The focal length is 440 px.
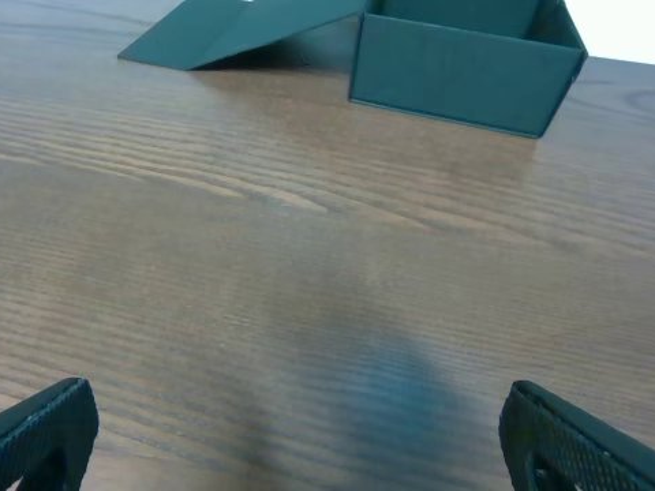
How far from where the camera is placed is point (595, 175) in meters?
0.39

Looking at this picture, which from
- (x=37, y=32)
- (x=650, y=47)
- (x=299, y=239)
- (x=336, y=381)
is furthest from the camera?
(x=650, y=47)

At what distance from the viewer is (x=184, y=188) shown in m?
0.32

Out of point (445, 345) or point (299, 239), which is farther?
point (299, 239)

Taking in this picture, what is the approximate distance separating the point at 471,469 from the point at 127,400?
0.560 feet

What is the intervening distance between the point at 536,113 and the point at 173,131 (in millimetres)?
316

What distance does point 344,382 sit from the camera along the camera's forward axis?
23.5cm

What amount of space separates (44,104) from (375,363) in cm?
35.9

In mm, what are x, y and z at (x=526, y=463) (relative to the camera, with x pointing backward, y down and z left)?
(-88, 42, -38)

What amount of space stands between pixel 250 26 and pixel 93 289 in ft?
1.01

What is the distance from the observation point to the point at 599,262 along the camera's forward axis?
0.32 meters

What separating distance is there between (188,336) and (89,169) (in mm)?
170

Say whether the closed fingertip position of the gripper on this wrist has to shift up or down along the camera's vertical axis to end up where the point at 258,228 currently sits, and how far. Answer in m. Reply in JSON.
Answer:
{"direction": "up", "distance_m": 0.046}

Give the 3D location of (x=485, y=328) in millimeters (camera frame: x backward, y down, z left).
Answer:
(-270, 49, -93)

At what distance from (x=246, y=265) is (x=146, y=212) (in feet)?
0.28

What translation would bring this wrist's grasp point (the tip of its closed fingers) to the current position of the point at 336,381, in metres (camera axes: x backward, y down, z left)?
(-0.140, 0.038, -0.012)

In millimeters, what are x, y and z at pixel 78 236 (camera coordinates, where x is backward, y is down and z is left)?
(-279, -6, 164)

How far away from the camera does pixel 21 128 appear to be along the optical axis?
1.135 feet

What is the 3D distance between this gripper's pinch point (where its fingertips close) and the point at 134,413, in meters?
0.15

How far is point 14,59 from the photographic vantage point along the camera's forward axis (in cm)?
41.9

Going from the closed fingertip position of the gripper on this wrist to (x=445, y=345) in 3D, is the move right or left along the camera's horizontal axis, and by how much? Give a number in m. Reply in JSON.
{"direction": "right", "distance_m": 0.075}

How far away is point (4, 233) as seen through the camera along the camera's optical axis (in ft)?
0.89

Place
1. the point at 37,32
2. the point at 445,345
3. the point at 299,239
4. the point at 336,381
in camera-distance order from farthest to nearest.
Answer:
the point at 37,32, the point at 299,239, the point at 445,345, the point at 336,381

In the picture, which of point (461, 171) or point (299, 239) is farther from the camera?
point (461, 171)

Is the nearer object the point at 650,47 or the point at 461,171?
the point at 461,171

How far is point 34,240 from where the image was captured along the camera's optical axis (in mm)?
272

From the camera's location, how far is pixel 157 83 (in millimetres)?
415
